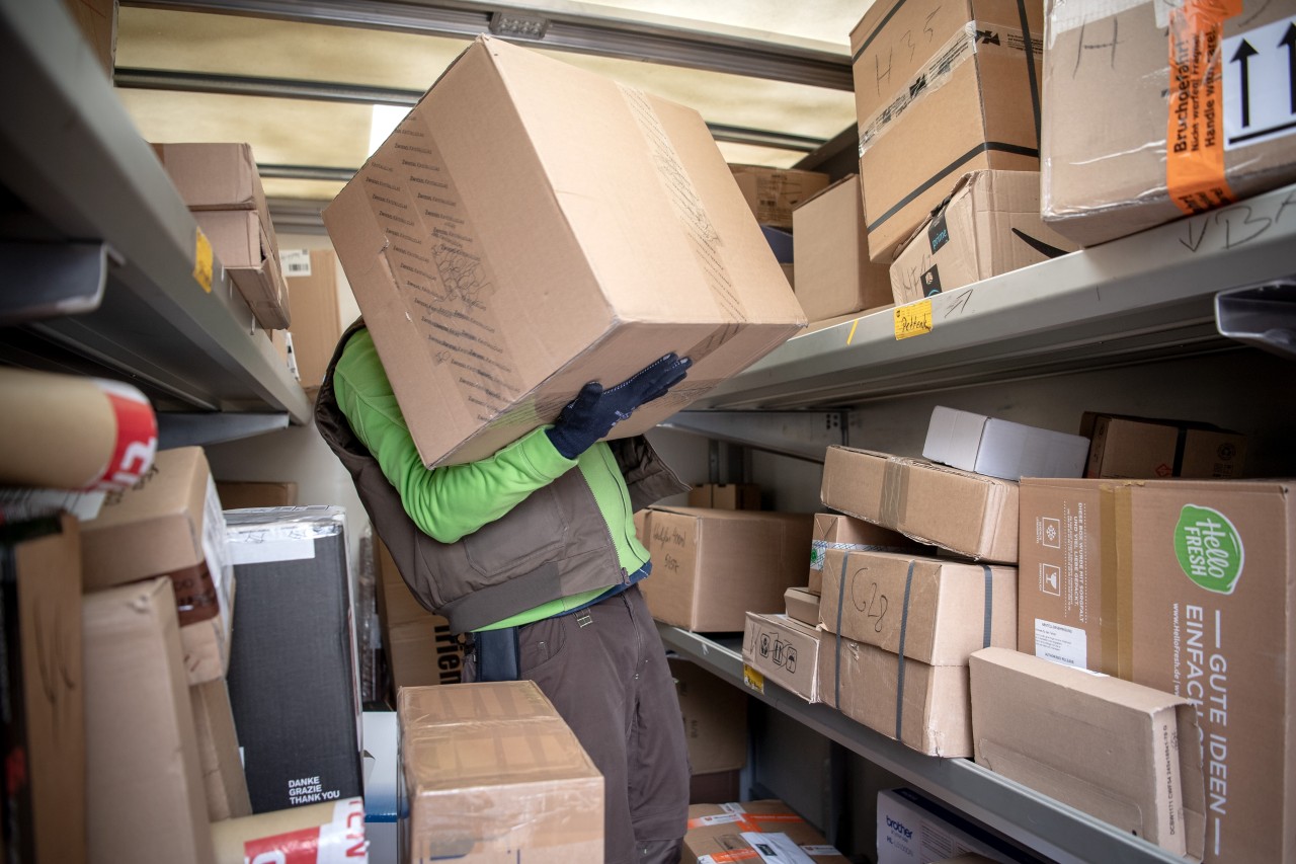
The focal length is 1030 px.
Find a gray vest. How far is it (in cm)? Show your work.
Pixel: (504, 544)
Opposite edges: (365, 504), (616, 551)
Size in the image = sqrt((616 - 365)^2 + (551 - 504)^2) = 255 px
Physical size: about 44.5 cm
Distance from the camera = focal length * physical size / size in the image = 1030 * 44.5 / 255 = 179.7 cm
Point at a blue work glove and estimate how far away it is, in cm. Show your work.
Pixel: (612, 403)
Opposite edges: (552, 442), (687, 359)
Size in the image = sqrt((687 - 552)^2 + (442 - 359)^2) = 158 px
Physical size: about 23.5 cm
Distance from the camera = focal length * physical size / size in the image = 1030 * 23.5 / 158 = 153.2 cm
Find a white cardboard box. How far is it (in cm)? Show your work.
Pixel: (1002, 447)
Opposite edges: (926, 434), (1085, 460)
Size in the image = sqrt((1085 - 926)^2 + (460 - 434)^2) = 161 px
Physical size: about 25.2 cm
Distance from the camera = focal length * physical size / size in the image = 1030 * 25.2 / 161 = 161.2 cm
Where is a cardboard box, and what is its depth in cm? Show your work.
Pixel: (550, 250)
Opposite edges: (332, 239), (776, 262)
Size in the image = sqrt((776 - 332)^2 + (262 - 239)^2) = 445 px
Physical size: about 61.9 cm
Distance from the camera = focal length * physical size / size in the image = 1030 * 61.9 / 445 = 143.3 cm
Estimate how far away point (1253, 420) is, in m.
1.598
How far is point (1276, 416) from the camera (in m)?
1.565
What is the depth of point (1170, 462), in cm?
153.2
